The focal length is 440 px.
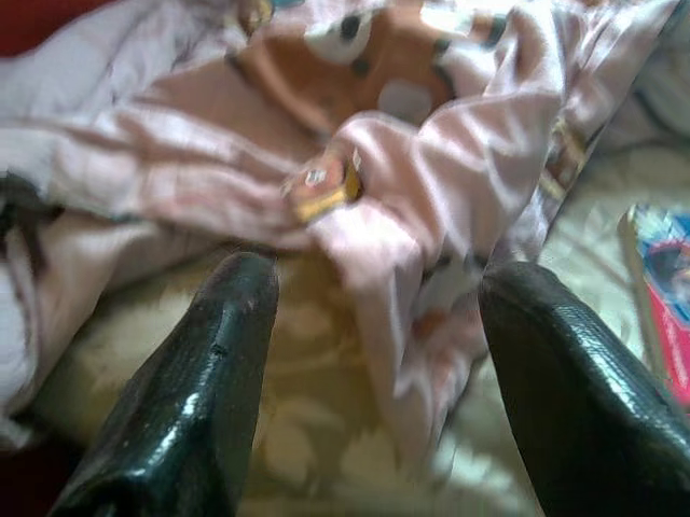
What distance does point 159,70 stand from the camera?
18.01 inches

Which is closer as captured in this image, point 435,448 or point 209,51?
point 435,448

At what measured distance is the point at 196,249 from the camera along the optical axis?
0.318 meters

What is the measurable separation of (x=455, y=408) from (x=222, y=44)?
46.7 centimetres

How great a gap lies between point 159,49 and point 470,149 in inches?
15.99

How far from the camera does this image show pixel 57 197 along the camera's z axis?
282 mm

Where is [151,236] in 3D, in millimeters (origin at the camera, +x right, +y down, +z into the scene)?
(-138, -16, 297)

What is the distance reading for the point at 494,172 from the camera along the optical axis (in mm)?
247

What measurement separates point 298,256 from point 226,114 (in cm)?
13.5

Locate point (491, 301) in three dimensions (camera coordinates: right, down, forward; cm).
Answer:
(3.2, 0.9, 9.6)

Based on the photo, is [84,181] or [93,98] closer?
[84,181]

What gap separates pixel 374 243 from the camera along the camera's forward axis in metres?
0.220

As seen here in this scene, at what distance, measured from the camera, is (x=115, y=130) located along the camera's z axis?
1.029 feet

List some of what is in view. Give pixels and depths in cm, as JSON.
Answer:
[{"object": "blanket", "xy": [410, 161], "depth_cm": 24.9}]

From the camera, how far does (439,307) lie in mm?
256

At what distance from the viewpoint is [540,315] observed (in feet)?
0.240

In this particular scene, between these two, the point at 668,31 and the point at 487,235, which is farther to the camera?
the point at 668,31

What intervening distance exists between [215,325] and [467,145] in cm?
22.1
